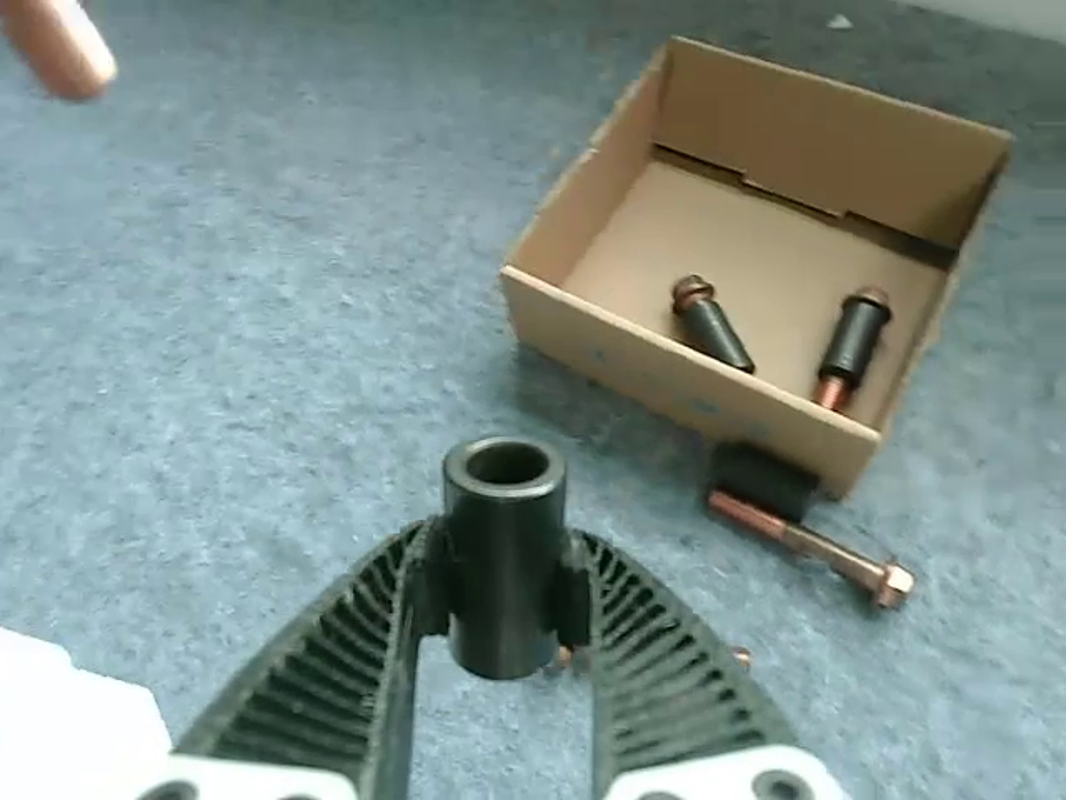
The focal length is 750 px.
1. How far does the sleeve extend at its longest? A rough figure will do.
4 centimetres
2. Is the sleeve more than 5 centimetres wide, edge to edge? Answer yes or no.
no
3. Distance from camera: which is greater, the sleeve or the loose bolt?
the loose bolt
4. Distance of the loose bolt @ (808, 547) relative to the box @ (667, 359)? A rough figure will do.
8 centimetres
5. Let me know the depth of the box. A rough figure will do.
27 centimetres
